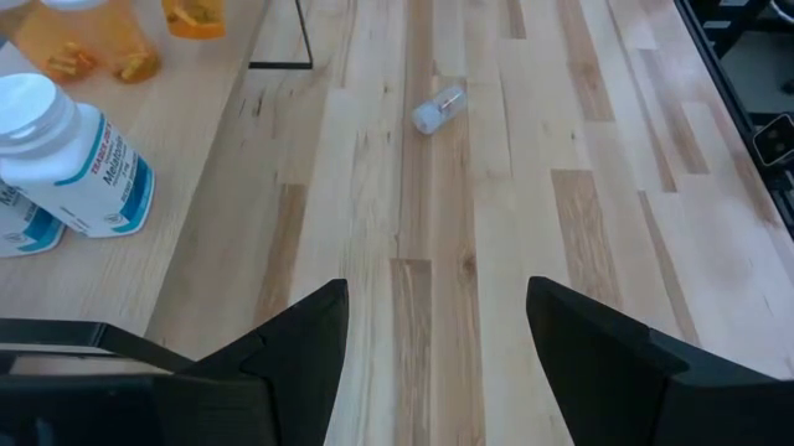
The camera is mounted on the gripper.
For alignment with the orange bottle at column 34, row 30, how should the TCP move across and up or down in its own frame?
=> 25.9 centimetres left, 8.9 centimetres up
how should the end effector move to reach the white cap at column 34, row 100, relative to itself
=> 17.3 centimetres left, 4.8 centimetres up, 8.8 centimetres forward
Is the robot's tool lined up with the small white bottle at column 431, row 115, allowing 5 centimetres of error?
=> yes
